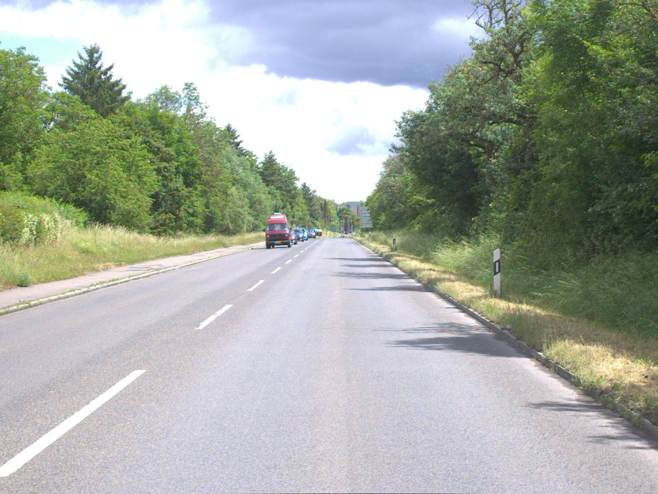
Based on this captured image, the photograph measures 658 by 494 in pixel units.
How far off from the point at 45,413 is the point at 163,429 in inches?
52.5

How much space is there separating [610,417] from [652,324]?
8.44m

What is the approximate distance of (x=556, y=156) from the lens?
1614 inches

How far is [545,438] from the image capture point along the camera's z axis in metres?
10.2

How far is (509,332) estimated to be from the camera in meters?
20.2

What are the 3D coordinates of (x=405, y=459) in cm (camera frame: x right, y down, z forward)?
(51, 140, 933)

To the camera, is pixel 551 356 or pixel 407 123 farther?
pixel 407 123

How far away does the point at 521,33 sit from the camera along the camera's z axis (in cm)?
4302

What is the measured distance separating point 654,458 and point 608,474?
31.5 inches

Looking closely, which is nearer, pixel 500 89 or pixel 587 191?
pixel 587 191

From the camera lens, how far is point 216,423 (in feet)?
36.4

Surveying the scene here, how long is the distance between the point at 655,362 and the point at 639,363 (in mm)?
377

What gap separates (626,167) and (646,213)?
1.97 metres

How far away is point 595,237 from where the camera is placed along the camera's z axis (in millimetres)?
34337

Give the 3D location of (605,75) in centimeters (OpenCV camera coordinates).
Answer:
(677, -416, 3439)

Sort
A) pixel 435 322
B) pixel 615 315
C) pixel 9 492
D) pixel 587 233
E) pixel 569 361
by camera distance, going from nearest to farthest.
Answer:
pixel 9 492
pixel 569 361
pixel 615 315
pixel 435 322
pixel 587 233

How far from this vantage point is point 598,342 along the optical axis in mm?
17209

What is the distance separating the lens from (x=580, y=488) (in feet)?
27.4

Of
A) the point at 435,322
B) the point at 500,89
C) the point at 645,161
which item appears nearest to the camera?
the point at 435,322

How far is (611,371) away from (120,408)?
4.65 metres

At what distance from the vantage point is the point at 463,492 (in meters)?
8.15

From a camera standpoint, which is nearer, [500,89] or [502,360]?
[502,360]

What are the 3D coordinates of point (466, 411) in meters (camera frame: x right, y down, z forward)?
(1.16, 1.37, 11.82)
